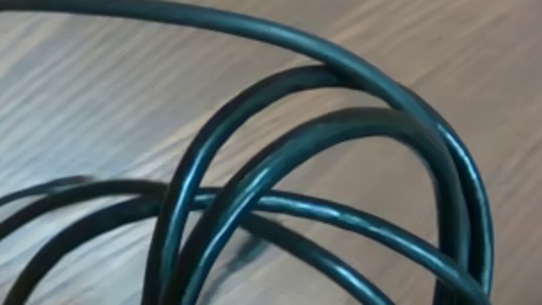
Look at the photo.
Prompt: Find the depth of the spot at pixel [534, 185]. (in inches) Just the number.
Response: 19.7

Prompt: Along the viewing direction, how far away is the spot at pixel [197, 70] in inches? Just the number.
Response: 16.4

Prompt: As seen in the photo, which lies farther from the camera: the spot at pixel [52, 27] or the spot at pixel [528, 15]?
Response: spot at pixel [528, 15]

